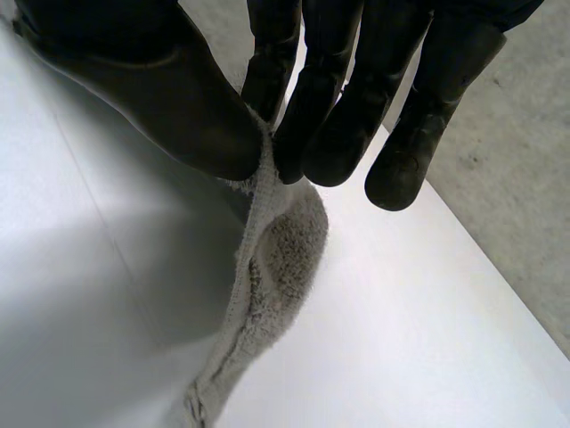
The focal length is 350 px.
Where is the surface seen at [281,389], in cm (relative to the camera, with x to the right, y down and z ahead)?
(0.0, 9.1, 17.9)

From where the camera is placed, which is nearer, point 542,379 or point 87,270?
point 87,270

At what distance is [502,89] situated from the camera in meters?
0.516

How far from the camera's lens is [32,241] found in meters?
0.142

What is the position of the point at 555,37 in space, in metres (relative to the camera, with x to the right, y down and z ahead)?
(0.370, -0.234, 0.471)

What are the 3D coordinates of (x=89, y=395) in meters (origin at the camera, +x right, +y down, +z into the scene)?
(-0.070, 0.067, 0.126)

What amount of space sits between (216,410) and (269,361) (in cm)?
4.2

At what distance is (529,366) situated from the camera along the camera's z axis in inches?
16.01

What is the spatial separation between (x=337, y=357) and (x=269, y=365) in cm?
5.3

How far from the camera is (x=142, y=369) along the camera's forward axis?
0.140 metres

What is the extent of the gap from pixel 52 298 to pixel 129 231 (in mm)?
44

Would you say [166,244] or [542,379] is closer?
[166,244]

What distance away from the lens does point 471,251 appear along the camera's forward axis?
515 mm

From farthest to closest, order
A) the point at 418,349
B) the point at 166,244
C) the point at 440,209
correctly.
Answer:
the point at 440,209 → the point at 418,349 → the point at 166,244

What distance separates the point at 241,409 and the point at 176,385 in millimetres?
35

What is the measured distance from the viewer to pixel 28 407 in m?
0.114

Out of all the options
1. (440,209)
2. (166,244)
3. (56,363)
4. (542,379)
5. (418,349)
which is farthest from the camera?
(440,209)

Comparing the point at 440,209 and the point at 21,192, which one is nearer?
the point at 21,192

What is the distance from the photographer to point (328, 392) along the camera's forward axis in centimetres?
19.4

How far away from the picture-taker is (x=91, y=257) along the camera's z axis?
15.2cm

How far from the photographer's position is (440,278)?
1.259ft

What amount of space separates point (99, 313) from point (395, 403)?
18.6 centimetres

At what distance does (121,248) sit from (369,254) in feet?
0.729
